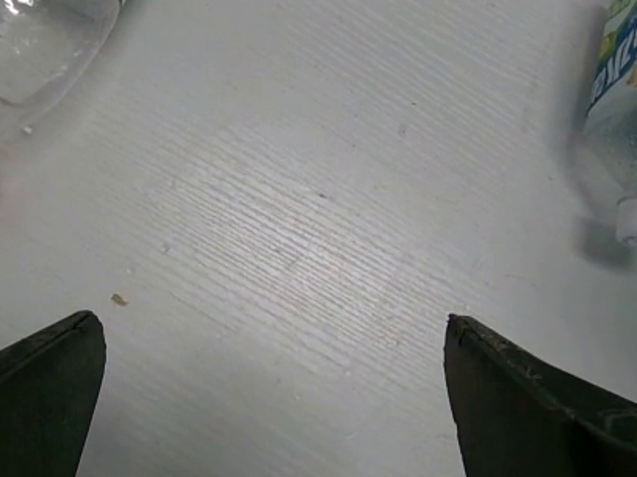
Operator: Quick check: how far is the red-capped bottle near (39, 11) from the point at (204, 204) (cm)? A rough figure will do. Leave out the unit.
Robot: 10
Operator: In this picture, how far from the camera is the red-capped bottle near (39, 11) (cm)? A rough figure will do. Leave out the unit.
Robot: 23
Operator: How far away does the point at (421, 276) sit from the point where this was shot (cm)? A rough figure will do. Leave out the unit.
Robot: 29
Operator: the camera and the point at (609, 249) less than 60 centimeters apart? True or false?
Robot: true
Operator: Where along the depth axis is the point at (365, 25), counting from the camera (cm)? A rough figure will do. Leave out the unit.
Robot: 30
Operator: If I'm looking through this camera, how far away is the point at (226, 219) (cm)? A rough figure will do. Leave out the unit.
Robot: 27
